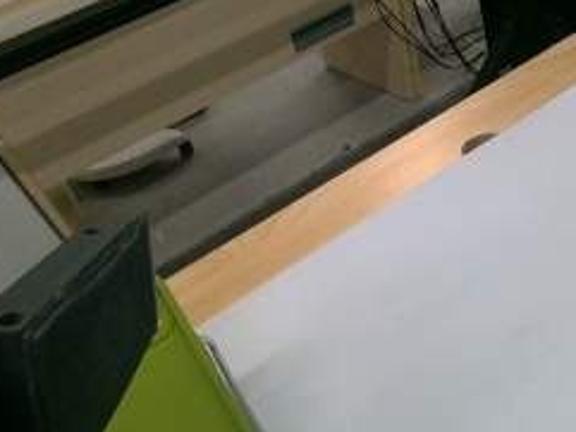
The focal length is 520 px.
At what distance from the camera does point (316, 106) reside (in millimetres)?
1957

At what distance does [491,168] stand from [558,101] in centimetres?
11.3

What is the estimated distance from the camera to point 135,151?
1837 mm

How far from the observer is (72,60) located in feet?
4.03

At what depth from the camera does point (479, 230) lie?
376mm

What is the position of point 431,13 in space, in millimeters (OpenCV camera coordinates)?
(494, -697, 1728)

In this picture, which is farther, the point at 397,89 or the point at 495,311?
the point at 397,89

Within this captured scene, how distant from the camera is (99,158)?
136.9 cm

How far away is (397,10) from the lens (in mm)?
1547

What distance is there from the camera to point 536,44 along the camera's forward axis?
1381 millimetres

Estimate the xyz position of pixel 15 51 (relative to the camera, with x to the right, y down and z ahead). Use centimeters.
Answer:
(-45.4, -27.7, 88.1)

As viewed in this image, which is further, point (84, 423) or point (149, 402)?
point (149, 402)

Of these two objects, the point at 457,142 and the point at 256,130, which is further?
the point at 256,130

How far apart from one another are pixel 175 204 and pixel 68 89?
22.13 inches

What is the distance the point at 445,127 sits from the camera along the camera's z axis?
1.711 ft

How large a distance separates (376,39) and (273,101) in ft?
1.71

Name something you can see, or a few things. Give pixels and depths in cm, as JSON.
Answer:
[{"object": "case", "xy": [182, 426], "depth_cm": 26.4}]

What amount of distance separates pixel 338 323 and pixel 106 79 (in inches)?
44.16
